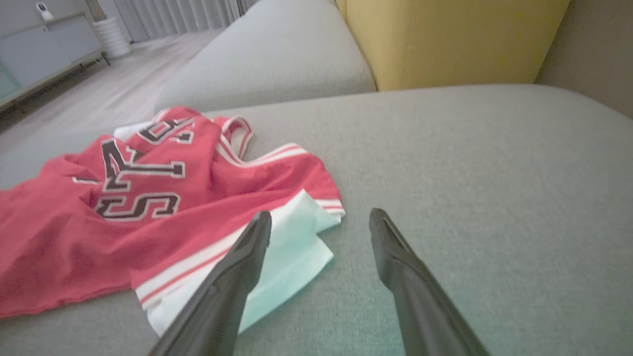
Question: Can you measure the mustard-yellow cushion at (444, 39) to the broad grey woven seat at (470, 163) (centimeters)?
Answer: 32.9 centimeters

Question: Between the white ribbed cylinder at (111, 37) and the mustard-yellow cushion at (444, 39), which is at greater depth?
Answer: the white ribbed cylinder

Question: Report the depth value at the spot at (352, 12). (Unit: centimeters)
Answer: 93.1 centimeters

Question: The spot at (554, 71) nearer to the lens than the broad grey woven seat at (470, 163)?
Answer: nope

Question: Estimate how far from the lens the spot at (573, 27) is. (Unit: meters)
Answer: 0.399 meters

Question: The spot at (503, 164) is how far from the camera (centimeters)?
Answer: 23.2 centimeters

